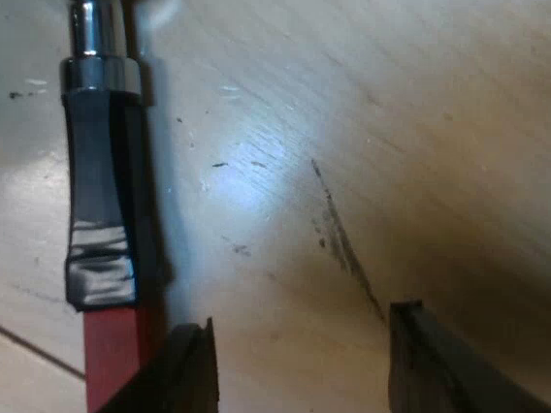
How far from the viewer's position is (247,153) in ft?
0.71

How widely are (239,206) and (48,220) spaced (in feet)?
0.23

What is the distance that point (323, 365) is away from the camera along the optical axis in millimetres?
220

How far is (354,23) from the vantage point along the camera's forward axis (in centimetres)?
20.8

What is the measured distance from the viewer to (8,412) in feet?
0.76

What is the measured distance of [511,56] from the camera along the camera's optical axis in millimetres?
204

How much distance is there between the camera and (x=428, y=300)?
21.4cm

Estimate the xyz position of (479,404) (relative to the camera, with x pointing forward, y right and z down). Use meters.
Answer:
(0.077, 0.027, 0.026)

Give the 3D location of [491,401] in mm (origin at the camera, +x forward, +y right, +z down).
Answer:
(78, 29, 26)

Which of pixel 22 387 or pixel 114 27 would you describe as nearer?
pixel 114 27

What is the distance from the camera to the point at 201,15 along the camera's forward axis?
0.21 m

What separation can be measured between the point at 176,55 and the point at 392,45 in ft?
0.25

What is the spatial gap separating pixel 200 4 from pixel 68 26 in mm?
48

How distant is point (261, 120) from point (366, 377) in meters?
0.10

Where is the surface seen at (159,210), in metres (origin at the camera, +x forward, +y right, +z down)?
(0.220, -0.043, 0.002)

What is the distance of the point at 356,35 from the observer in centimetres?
20.9

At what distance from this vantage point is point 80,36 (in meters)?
0.20

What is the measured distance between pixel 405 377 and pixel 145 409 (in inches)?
2.14

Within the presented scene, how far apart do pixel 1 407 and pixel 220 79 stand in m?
0.15

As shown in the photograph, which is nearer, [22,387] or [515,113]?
[515,113]
